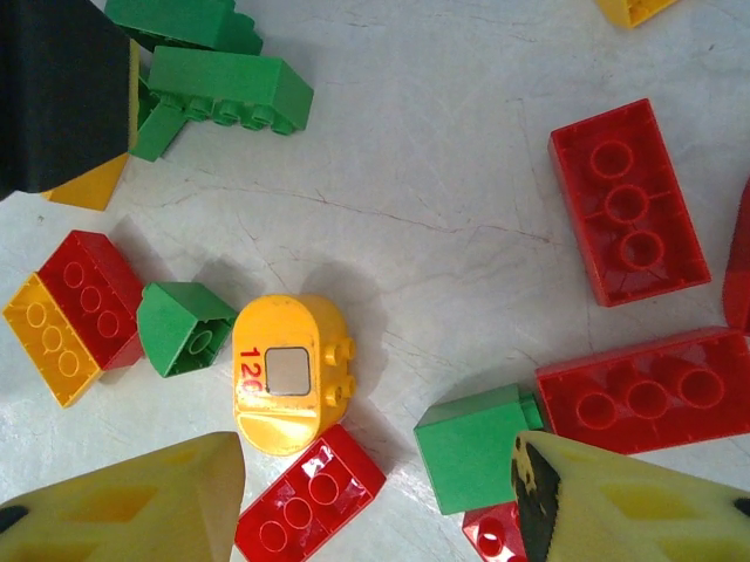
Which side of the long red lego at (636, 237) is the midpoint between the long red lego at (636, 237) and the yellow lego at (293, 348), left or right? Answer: left
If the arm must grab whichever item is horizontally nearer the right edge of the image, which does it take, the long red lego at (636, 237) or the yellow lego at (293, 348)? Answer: the long red lego
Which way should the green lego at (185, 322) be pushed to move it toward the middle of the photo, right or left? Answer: right
